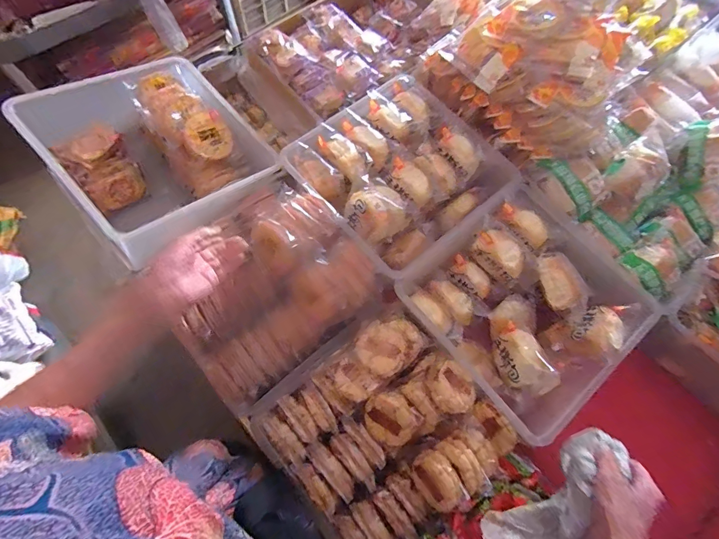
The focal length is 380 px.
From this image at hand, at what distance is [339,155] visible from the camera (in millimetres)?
648

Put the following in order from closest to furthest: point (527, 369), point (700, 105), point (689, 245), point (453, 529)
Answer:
point (453, 529)
point (527, 369)
point (689, 245)
point (700, 105)

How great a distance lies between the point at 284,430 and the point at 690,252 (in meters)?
0.714

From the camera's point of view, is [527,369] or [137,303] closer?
[137,303]

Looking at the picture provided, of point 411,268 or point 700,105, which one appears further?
point 700,105

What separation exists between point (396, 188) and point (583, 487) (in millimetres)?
473

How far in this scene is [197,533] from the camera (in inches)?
10.98

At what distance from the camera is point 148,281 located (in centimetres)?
41.3

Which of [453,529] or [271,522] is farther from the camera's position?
[453,529]

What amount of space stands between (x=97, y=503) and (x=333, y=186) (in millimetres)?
488

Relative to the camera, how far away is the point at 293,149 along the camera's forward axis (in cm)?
64.7

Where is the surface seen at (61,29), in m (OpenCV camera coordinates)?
(-1.032, -0.831, 1.324)

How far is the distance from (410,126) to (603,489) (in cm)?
58.2

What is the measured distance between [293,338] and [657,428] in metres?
0.709

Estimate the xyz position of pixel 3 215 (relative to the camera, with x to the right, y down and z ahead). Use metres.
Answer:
(-1.381, -0.210, 1.484)

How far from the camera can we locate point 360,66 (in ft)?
2.325

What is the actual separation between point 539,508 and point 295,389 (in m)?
0.357

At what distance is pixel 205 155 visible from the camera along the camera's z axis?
673 mm

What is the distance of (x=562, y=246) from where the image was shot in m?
0.621

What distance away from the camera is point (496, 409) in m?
0.525

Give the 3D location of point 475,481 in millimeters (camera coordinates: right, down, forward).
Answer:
(147, 268, 483)

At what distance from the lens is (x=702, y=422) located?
67.8 cm

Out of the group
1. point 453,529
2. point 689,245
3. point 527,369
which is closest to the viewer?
point 453,529
